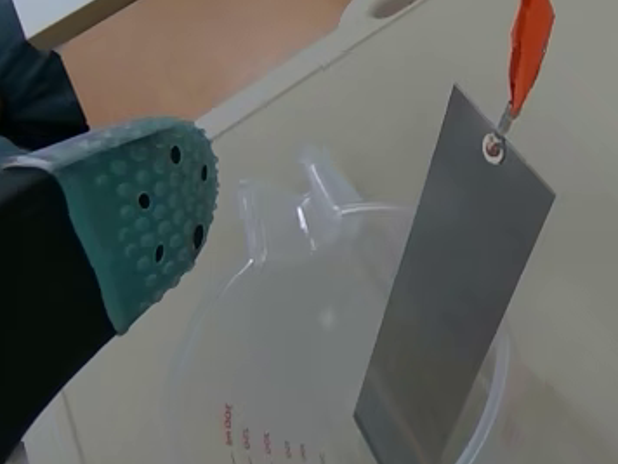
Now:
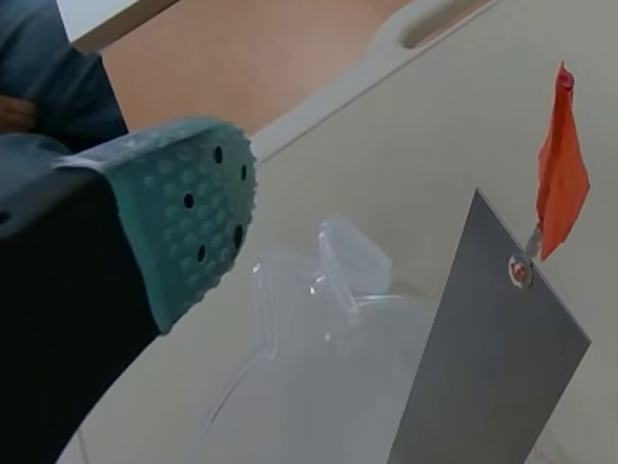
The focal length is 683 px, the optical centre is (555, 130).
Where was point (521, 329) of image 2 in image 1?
[494, 201]
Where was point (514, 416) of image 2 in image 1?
[488, 284]
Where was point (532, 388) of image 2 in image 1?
[504, 253]
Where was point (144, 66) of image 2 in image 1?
[106, 61]
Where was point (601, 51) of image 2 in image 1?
[561, 17]
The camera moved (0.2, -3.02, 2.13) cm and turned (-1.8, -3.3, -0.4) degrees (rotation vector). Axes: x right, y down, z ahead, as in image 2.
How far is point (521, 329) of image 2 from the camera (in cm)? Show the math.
Same point in image 1: (494, 201)
Lens distortion: small
Without the rotation = (494, 201) rotated by (1.8, 3.3, 0.4) degrees = (533, 179)
Parallax in y = 179 - 329 = -150 px
Pixels from centre = 179 - 130 = 49 px
Depth = (focal length * move down - pixels from centre * move ahead) / parallax = (683 * (-3.02) - 49 * 2.13) / (-150) = (-2062.66 - 104.37) / (-150) = -2167.03 / (-150) = 14.4 cm
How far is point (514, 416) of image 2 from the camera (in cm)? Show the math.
Same point in image 1: (488, 284)
Lens distortion: small
Without the rotation = (488, 284) rotated by (1.8, 3.3, 0.4) degrees = (527, 261)
Parallax in y = 261 - 416 = -155 px
Pixels from centre = 261 - 130 = 131 px
Depth = (focal length * move down - pixels from centre * move ahead) / parallax = (683 * (-3.02) - 131 * 2.13) / (-155) = (-2062.66 - 279.03) / (-155) = -2341.69 / (-155) = 15.1 cm
